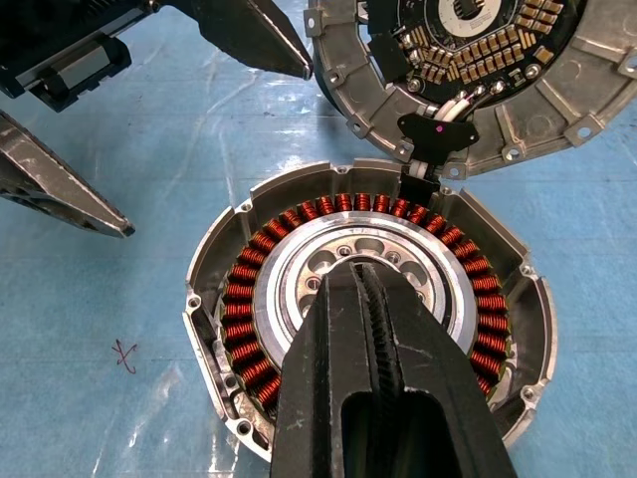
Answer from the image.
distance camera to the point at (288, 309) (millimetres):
106
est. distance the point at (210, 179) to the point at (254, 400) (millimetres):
108
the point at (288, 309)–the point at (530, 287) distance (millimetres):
70
